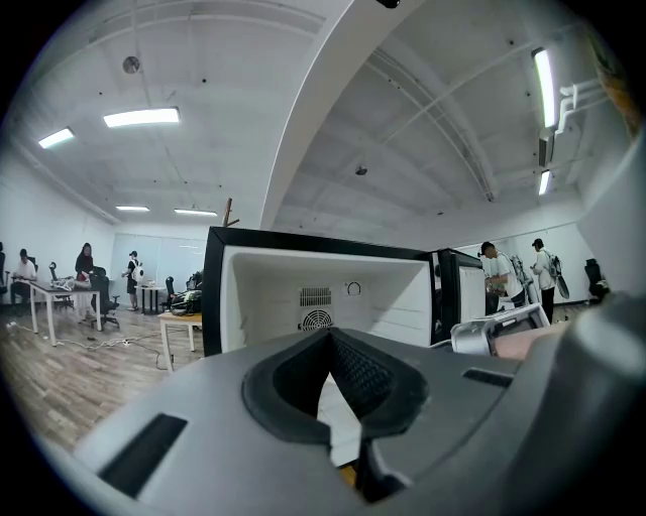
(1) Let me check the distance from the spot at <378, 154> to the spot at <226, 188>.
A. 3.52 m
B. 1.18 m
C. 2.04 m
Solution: A
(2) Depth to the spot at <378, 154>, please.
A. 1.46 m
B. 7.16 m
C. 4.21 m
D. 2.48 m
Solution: D
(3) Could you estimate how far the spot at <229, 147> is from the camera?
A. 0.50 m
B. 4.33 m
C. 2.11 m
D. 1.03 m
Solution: C
